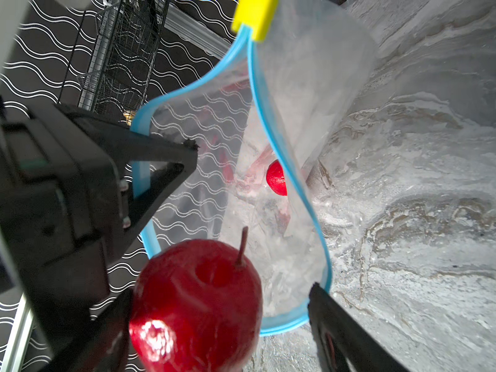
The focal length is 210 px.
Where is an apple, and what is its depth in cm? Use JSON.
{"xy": [195, 299], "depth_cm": 7.7}
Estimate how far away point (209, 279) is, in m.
0.084
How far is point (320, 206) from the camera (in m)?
0.325
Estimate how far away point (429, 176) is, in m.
0.220
